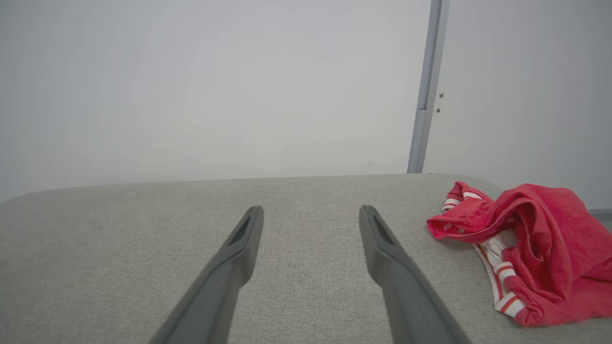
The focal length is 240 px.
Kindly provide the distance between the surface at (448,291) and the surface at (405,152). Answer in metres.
approx. 0.469 metres
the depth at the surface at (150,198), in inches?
approx. 16.4 inches
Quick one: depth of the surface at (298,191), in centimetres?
approx. 40.8 centimetres
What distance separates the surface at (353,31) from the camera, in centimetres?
approx. 51.6 centimetres
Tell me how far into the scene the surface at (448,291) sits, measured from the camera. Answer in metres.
approx. 0.223 metres
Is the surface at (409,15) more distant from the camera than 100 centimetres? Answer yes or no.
no
